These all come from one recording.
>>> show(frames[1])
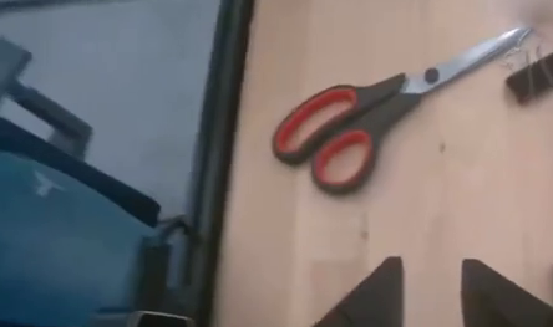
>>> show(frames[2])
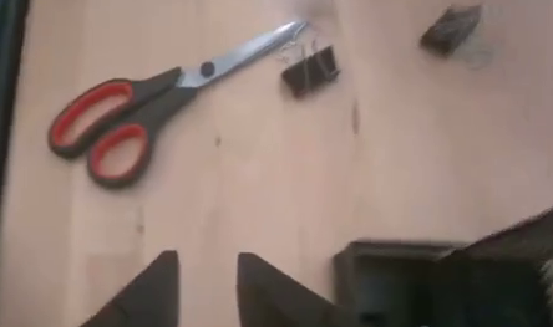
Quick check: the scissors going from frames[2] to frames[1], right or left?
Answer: right
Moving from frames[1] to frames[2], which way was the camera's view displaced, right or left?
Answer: right
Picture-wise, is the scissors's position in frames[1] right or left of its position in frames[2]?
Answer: right
